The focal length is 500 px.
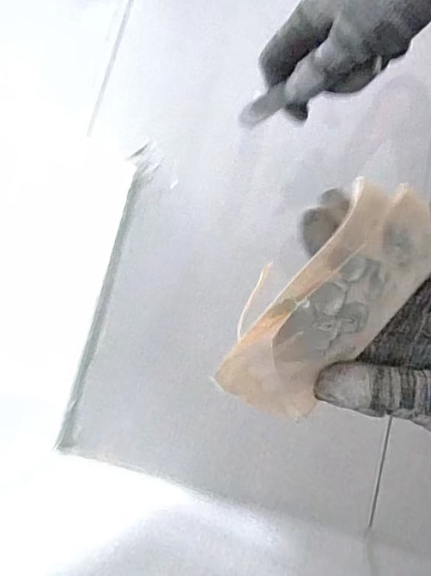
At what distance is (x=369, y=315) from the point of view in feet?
0.80

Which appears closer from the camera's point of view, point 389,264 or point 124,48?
point 389,264

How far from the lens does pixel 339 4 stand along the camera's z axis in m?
0.24

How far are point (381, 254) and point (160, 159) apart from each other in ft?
1.27

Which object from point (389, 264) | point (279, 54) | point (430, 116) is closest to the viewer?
point (389, 264)

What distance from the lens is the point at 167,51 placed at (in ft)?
1.89

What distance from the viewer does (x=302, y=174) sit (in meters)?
0.56

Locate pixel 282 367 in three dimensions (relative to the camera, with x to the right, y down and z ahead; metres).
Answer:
(0.031, 0.034, 0.238)

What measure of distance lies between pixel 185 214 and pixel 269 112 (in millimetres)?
278

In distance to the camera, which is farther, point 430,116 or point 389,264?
point 430,116

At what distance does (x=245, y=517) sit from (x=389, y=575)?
0.14m

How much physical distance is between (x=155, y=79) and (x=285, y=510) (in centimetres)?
48.7

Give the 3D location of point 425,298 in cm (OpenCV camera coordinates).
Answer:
(11.4, 0.6, 26.7)

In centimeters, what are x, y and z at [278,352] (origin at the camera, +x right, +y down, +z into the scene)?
(2.8, 2.6, 22.8)

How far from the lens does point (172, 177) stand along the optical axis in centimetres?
56.3

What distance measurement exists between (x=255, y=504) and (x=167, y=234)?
11.23 inches

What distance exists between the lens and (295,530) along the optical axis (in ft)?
1.70

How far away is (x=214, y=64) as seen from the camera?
569 mm

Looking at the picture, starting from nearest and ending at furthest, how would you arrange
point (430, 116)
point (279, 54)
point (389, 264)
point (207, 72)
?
point (389, 264) → point (279, 54) → point (430, 116) → point (207, 72)

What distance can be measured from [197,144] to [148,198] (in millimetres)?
83

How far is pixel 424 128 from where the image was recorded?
52.2 cm

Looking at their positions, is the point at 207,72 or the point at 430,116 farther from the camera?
the point at 207,72

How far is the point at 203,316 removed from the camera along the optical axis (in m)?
0.58
